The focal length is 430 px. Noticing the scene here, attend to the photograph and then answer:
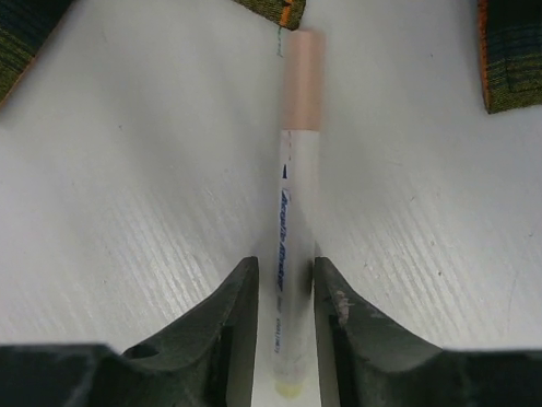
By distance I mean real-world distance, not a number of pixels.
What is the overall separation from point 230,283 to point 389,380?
2.98 inches

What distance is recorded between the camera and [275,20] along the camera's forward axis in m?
0.136

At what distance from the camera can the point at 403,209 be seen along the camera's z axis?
0.479ft

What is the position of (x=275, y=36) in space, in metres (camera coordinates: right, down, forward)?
(0.002, -0.055, 0.140)

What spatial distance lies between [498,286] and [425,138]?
0.060 metres

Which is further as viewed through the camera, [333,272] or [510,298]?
[510,298]

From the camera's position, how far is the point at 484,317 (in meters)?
0.150

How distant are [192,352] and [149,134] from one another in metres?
0.092

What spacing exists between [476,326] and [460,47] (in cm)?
9.8

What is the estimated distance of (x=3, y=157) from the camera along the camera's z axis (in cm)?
14.9

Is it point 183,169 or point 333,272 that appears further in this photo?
point 183,169

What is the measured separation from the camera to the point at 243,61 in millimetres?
142

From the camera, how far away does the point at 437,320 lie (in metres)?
0.151

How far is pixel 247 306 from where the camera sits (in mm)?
112

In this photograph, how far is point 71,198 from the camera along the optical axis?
0.150 m

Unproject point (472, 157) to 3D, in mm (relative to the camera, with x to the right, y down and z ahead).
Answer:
(69, -16, 143)

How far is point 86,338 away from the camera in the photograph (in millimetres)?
157

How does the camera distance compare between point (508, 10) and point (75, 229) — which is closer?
point (508, 10)

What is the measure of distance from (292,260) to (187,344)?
70 mm

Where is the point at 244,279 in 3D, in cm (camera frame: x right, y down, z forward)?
(-0.7, 2.1, 11.9)

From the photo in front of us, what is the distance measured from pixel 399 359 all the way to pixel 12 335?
149mm
